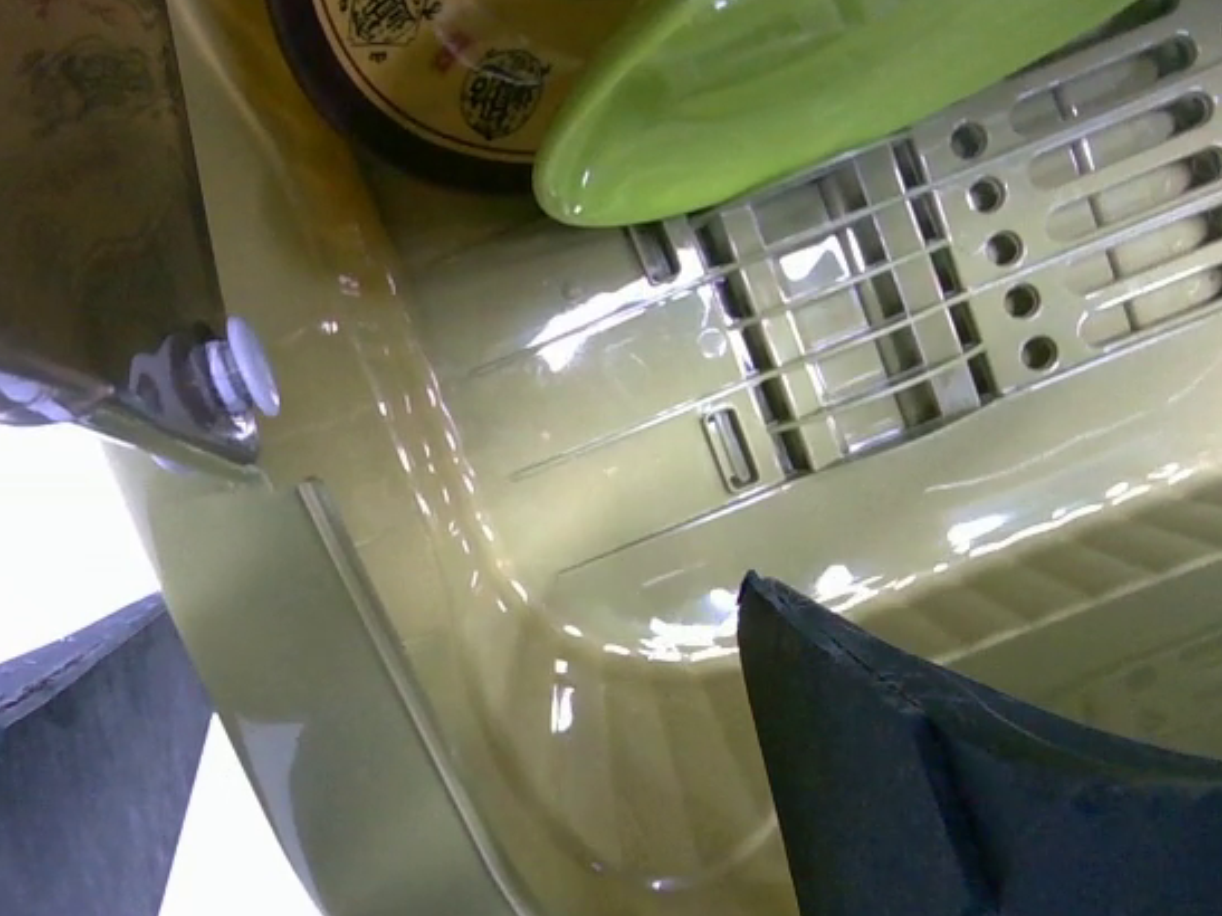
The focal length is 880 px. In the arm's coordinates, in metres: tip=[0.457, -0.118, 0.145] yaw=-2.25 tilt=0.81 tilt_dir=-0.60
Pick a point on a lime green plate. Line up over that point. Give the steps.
Lime green plate: at (745, 101)
Spot straight below the gripper: (529, 525)
Offset right in the picture ~ 0.055 m
Offset up in the picture ~ 0.106 m
Picture right, in the arm's axes = (cos(yaw), sin(yaw)) = (cos(-2.25), sin(-2.25)) = (-0.628, -0.778)
Picture up, in the arm's axes = (-sin(yaw), cos(yaw)) = (0.778, -0.628)
Move = offset right * picture right + offset up * picture up = 0.055 * (-0.628, -0.778) + 0.106 * (0.778, -0.628) = (0.048, -0.109) m
Goal = tip + move = (0.457, -0.118) + (0.048, -0.109) = (0.505, -0.227) m
Distance to move = sqrt(0.048**2 + (-0.109)**2) = 0.119 m
Lined up already (within 0.02 m)? 0.119 >= 0.02, so no
